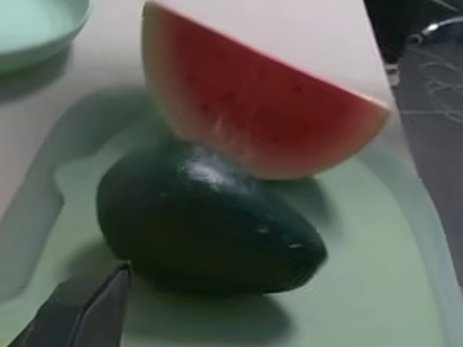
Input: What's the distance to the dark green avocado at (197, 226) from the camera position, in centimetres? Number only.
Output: 25
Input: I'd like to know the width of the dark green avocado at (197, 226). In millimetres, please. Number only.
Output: 56
